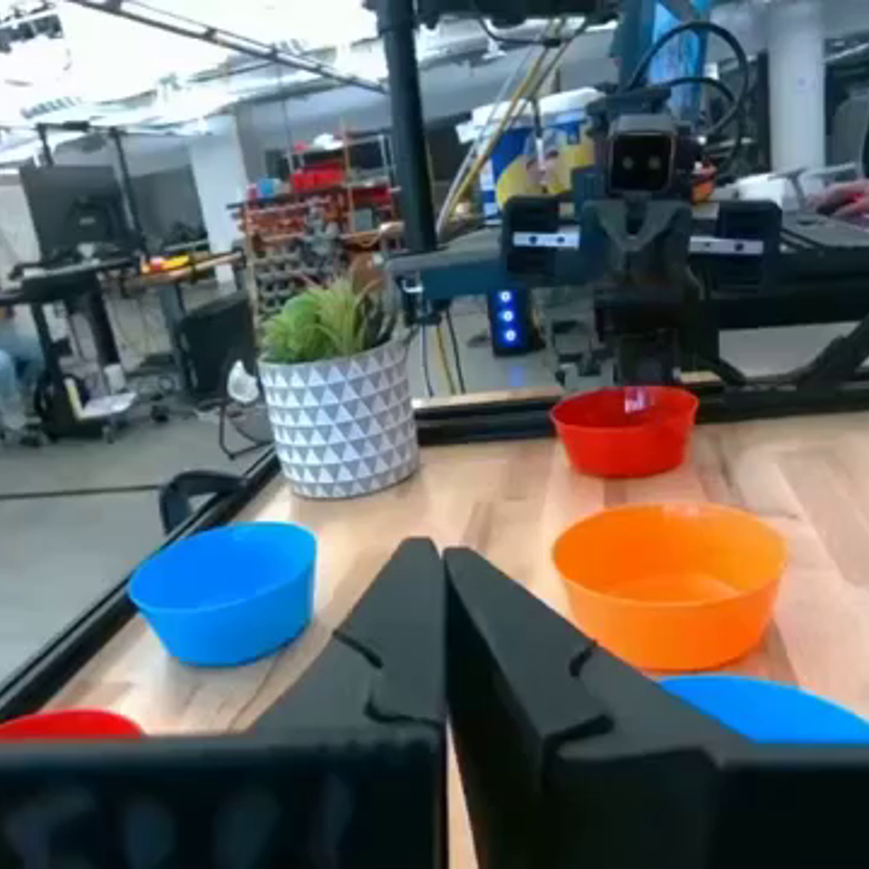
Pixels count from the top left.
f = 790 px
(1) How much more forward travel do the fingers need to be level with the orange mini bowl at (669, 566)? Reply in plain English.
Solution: Roughly 25.9 cm.
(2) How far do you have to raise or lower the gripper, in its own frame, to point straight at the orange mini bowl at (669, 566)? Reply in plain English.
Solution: Move the gripper 14.0 cm down.
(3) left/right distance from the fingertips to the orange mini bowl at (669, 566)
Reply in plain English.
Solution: 13.8 cm to the right or so.
